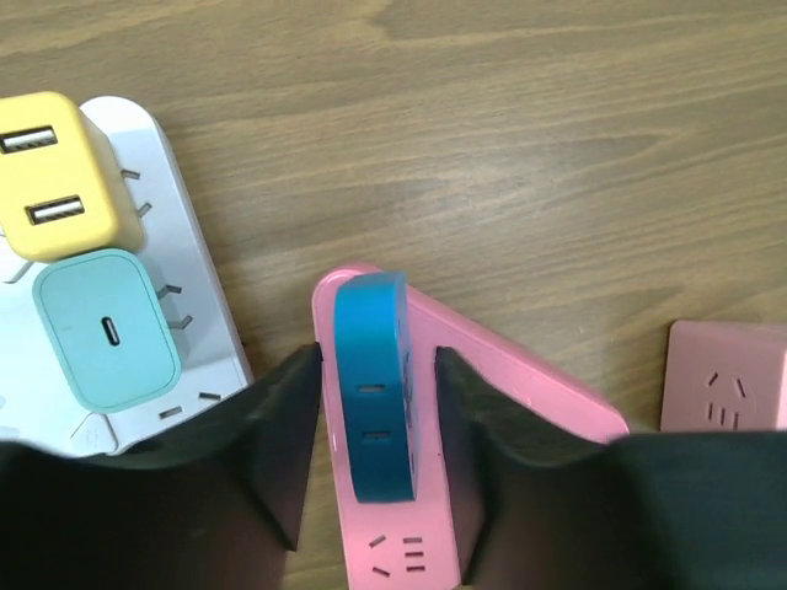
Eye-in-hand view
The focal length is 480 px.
(1) Measure how far the yellow plug at 67,205 is from the gripper's fingertips. No need to be exact. Reply in plain English.
Solution: That's about 9 cm.
